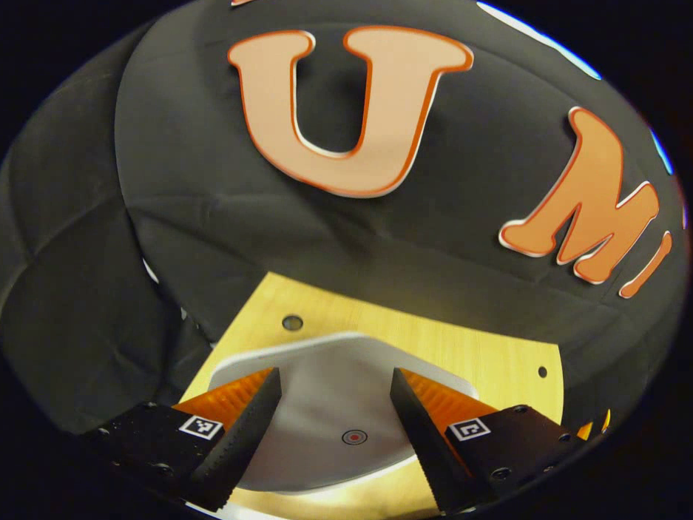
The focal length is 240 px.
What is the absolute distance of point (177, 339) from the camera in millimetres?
627

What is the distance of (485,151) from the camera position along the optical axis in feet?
0.81

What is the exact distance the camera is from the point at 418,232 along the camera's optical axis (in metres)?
0.40

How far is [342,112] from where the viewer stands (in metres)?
0.27

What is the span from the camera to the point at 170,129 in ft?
0.93

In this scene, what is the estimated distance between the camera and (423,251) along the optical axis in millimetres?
429

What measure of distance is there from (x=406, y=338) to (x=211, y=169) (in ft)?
2.15

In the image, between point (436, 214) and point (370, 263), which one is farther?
point (370, 263)

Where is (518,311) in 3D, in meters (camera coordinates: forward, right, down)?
(0.482, 0.446, 0.147)

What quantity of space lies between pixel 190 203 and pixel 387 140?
41.9 centimetres

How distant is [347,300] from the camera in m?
0.68

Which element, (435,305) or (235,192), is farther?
(435,305)

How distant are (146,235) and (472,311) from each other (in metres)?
0.88

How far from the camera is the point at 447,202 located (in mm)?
332

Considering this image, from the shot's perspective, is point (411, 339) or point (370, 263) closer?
point (370, 263)

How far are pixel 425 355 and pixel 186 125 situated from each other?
81.5 centimetres

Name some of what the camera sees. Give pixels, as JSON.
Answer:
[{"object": "lid", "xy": [319, 421]}]

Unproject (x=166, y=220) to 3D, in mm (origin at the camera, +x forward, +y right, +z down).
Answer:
(446, -433, -110)
